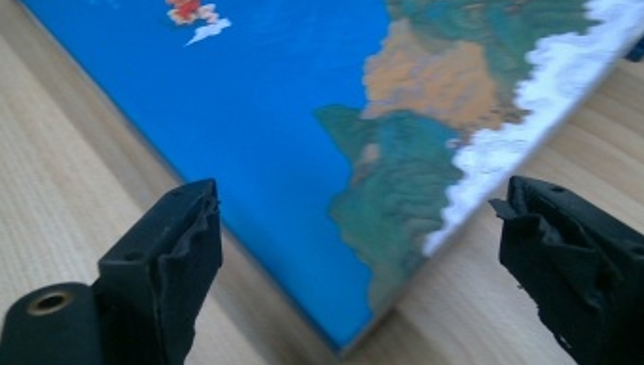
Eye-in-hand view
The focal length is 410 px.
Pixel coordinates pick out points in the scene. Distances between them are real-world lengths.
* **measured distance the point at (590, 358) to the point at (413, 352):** 60 mm
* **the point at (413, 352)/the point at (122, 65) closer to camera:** the point at (413, 352)
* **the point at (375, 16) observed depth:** 150 mm
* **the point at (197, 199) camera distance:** 82 mm
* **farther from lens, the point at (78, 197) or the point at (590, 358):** the point at (78, 197)
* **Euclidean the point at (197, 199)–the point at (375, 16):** 104 mm
